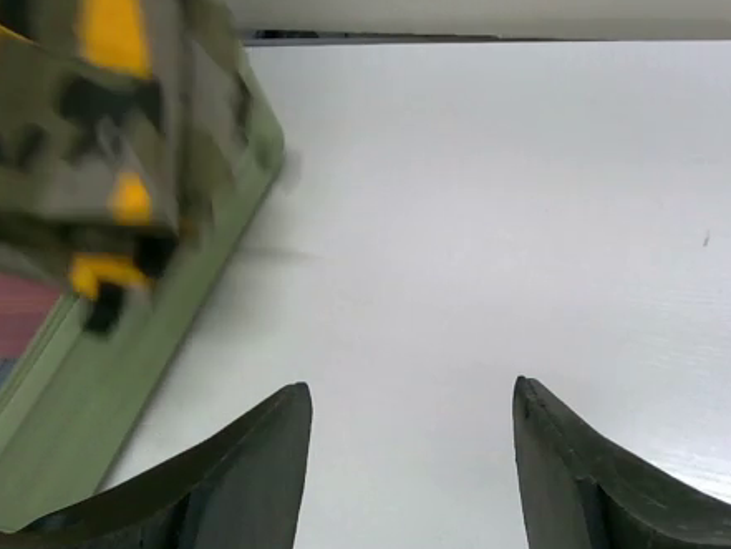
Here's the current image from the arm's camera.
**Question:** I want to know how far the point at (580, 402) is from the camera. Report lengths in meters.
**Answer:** roughly 0.394 meters

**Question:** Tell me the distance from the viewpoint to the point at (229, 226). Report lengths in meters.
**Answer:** roughly 0.535 meters

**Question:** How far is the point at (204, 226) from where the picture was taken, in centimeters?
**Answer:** roughly 49.7 centimeters

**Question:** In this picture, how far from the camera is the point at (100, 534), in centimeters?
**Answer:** roughly 6.9 centimeters

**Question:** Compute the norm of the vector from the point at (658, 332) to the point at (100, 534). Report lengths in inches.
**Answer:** roughly 15.6 inches

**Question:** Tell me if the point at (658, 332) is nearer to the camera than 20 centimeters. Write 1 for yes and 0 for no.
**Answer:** 0

